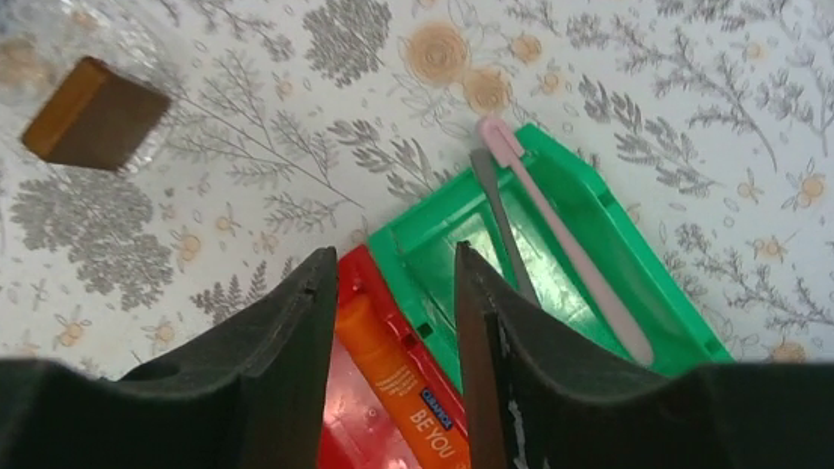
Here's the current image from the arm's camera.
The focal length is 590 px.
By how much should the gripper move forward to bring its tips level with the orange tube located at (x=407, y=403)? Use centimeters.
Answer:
Approx. 3.7 cm.
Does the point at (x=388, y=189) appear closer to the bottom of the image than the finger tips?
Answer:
No.
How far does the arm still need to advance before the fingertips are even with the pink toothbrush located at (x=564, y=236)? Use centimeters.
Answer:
11.3 cm from the fingertips.
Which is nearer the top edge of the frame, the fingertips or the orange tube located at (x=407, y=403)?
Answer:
The fingertips are closer to the top edge than the orange tube located at (x=407, y=403).
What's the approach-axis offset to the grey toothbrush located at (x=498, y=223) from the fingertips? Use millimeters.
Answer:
115 mm or so.
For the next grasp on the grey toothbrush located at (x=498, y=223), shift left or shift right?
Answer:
It's right for the grey toothbrush located at (x=498, y=223).
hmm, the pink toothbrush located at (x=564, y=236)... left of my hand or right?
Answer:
Right, judging by the image.
